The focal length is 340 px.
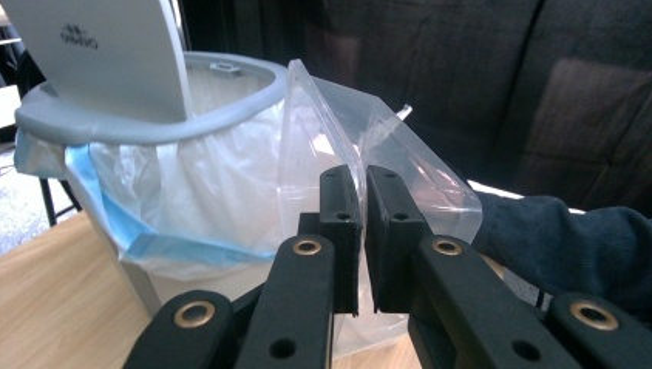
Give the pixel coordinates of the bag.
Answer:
[385,161]

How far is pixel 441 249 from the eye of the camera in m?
0.07

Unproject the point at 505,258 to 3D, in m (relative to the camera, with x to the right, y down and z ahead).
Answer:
(0.240, 0.099, 0.445)

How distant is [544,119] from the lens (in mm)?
1165

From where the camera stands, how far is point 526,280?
438 millimetres

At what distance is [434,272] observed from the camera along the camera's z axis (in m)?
0.07

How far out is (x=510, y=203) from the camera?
45.0 centimetres

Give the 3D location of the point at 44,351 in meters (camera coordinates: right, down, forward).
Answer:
(-0.291, 0.172, 0.345)

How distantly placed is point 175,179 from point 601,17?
1.26 m

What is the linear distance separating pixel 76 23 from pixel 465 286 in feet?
0.88

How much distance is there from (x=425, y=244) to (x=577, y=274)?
1.467 ft

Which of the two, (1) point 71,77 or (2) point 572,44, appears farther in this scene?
(2) point 572,44

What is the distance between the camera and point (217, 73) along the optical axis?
0.35 meters

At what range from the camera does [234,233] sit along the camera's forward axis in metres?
0.28

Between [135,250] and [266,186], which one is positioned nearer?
[135,250]

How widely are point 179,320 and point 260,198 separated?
0.23m

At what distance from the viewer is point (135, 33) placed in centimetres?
19.4

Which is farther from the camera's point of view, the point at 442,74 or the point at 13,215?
the point at 13,215
